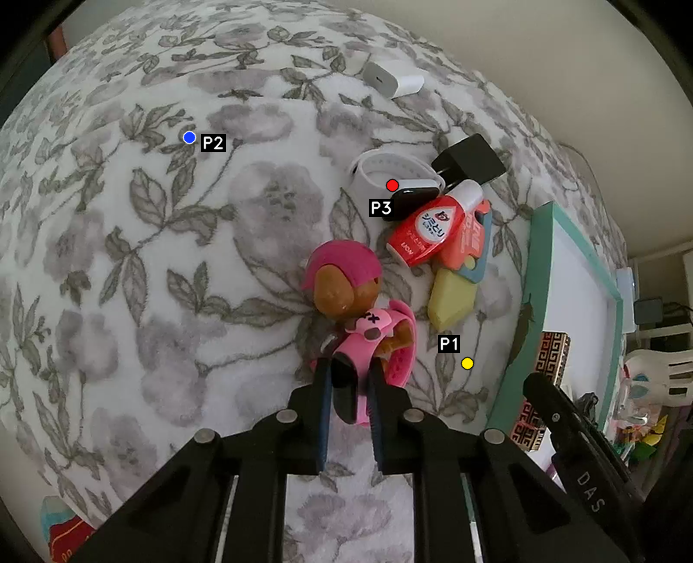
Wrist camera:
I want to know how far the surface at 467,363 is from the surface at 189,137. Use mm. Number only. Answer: 258
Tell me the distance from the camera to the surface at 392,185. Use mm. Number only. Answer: 142
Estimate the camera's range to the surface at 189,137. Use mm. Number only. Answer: 142
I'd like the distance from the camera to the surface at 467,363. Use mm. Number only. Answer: 171
